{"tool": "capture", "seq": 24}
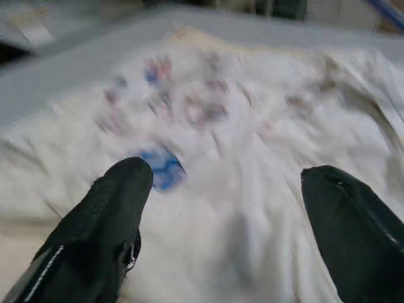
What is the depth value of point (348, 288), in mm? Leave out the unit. 71
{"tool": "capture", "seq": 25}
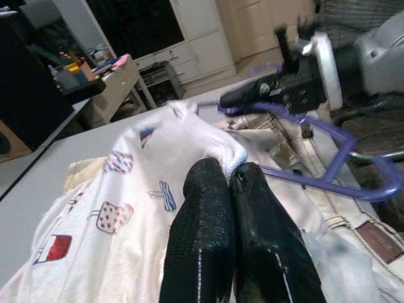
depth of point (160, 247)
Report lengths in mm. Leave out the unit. 257
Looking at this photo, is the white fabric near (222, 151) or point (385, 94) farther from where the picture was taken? point (385, 94)
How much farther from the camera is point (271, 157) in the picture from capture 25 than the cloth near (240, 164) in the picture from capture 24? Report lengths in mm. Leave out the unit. 115
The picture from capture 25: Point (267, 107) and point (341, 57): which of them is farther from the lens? point (267, 107)
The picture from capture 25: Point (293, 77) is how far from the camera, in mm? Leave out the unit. 242
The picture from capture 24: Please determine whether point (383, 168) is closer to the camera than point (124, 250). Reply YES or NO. NO
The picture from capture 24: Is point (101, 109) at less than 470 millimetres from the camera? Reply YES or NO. YES
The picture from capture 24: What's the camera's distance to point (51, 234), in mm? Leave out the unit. 61
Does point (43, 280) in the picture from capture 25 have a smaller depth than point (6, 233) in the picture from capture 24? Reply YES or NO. NO
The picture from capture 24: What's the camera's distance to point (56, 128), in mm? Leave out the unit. 258
